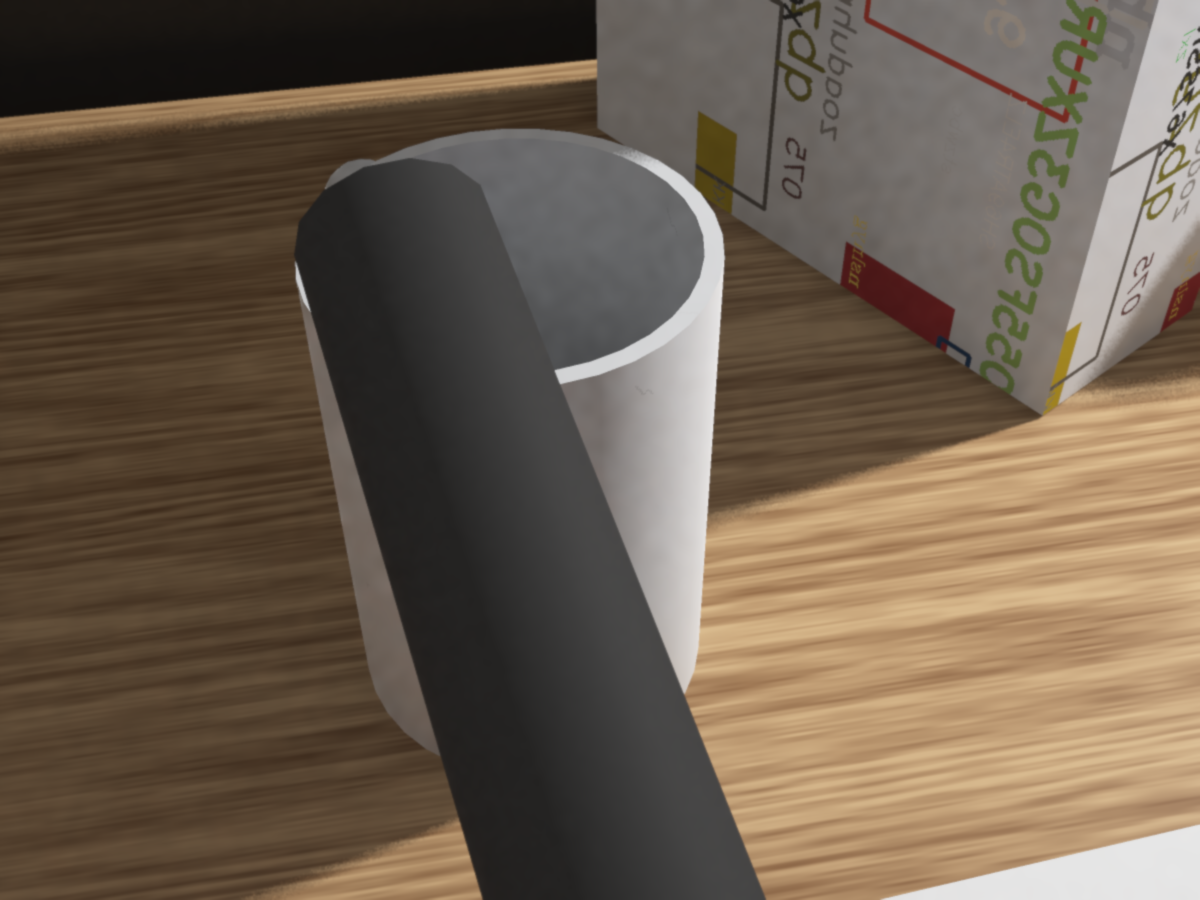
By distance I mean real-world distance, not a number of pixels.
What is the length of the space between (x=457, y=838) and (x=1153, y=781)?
0.127m

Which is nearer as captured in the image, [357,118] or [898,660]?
[898,660]

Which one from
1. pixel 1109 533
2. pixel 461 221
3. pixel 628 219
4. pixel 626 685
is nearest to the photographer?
pixel 626 685

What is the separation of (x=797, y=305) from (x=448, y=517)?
0.252 m

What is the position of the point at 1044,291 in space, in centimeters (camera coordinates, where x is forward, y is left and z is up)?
(32.3, -9.6, 3.4)

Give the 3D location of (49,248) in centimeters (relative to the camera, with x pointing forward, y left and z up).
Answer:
(38.9, 14.4, 5.3)

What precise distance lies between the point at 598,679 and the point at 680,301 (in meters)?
0.140

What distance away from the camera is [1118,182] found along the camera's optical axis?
30.0cm

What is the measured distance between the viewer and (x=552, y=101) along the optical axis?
1.441 feet

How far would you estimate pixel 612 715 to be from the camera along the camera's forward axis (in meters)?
0.119

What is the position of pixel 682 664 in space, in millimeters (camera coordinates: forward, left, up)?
(278, -15, -40)

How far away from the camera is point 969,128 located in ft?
1.043

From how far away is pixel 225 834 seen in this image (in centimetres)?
26.6

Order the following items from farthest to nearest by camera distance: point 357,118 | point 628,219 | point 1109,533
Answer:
point 357,118 > point 1109,533 > point 628,219

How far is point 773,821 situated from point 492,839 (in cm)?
15.8

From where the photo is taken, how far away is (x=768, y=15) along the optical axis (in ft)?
1.149

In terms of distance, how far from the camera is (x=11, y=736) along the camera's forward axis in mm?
281

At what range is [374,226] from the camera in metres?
0.149

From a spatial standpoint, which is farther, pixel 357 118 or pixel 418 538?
pixel 357 118

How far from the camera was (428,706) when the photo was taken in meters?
0.130

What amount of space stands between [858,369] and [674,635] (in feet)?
0.369

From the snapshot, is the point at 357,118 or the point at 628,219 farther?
the point at 357,118
